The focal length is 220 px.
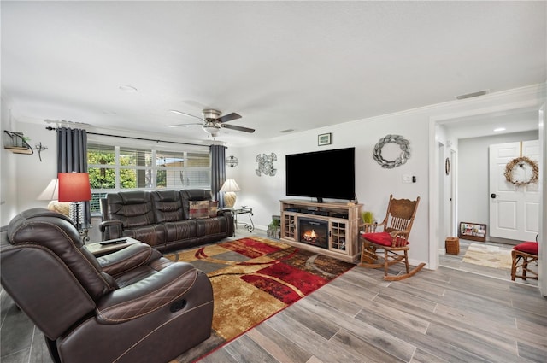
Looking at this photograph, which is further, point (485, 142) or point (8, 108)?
point (485, 142)

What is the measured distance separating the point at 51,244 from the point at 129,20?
55.6 inches

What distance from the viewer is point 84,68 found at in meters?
2.08

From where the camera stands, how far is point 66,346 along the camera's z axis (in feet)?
3.81

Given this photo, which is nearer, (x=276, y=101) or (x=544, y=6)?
(x=544, y=6)

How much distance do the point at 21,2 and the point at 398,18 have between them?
2268mm

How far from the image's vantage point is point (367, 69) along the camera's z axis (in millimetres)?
2137

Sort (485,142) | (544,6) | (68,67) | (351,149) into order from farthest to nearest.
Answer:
(485,142)
(351,149)
(68,67)
(544,6)

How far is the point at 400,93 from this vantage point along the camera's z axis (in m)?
2.72

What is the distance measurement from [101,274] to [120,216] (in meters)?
3.01

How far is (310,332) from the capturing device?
1.89 meters

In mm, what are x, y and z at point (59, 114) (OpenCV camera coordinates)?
(-3320, -1047, 3475)

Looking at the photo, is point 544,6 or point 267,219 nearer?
point 544,6

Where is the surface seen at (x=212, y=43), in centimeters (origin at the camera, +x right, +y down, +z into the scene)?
(-47, -106, 171)

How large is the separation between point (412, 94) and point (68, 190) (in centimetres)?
433

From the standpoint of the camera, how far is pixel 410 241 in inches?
135

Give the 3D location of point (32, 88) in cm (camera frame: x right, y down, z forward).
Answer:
(-271, -105, 251)

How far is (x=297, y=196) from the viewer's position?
15.8 ft

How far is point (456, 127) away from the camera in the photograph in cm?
396

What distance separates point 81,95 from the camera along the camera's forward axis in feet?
8.93

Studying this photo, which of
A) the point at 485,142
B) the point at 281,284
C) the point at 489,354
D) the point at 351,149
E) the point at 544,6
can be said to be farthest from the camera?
the point at 485,142

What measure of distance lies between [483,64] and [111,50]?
320 cm

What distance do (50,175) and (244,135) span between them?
3588mm
